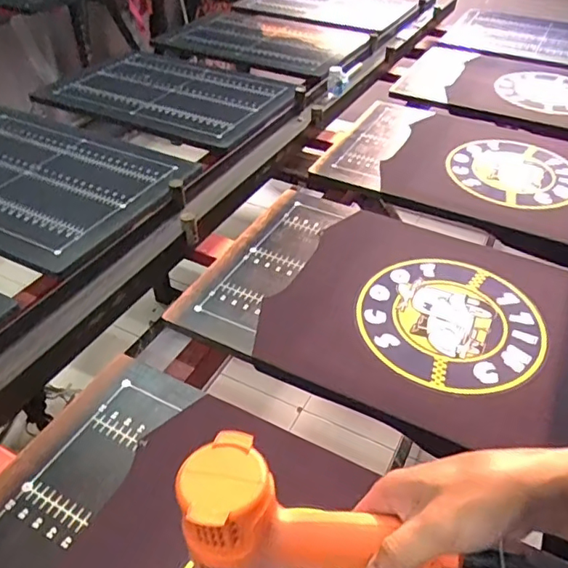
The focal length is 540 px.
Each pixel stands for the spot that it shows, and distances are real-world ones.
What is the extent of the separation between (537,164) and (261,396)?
0.847m

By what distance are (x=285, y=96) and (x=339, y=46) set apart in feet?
2.353

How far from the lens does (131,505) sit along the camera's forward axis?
0.573m

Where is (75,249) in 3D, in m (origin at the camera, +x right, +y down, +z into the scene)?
(-0.356, -0.059, 0.920)

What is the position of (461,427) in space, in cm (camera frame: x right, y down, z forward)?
(21.8, 17.6, 66.0)

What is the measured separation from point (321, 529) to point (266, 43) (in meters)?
1.832

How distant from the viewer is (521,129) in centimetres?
135.1

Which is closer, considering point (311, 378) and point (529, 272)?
point (311, 378)

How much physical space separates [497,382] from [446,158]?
25.53 inches

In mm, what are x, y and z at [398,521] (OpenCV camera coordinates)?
(74, 153, 347)

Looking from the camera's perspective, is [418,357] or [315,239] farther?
[315,239]

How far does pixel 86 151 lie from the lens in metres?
1.184

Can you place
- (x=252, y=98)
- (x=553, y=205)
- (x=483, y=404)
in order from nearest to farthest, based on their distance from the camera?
(x=483, y=404), (x=553, y=205), (x=252, y=98)

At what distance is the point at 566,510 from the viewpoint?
0.325 metres

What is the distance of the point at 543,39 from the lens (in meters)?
1.929

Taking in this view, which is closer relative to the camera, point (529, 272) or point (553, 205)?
point (529, 272)

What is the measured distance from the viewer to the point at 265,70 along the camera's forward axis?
173.6 centimetres

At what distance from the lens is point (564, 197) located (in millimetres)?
1087

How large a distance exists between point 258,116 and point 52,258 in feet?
2.109

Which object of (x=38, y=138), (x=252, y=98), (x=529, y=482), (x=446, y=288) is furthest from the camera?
(x=252, y=98)

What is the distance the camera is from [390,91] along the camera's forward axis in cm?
148.7

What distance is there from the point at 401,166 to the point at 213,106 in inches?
21.49

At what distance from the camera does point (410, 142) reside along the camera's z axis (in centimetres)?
125.6
